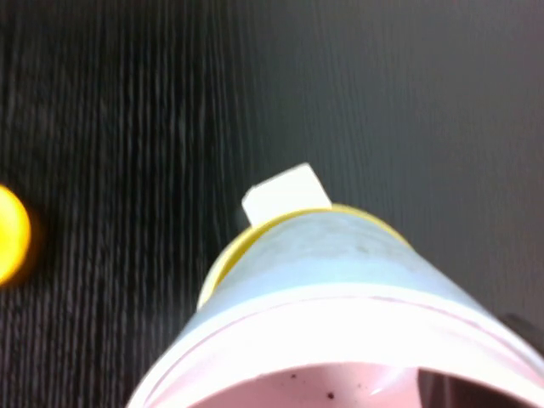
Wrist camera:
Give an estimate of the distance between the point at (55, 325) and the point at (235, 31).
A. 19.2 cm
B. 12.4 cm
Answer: A
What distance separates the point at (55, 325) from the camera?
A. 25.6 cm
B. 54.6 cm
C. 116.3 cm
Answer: A
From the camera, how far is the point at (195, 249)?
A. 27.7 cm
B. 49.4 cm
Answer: A
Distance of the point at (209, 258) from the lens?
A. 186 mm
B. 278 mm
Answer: B
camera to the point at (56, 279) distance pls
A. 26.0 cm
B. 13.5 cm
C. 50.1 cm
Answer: A
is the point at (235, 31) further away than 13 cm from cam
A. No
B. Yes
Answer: B
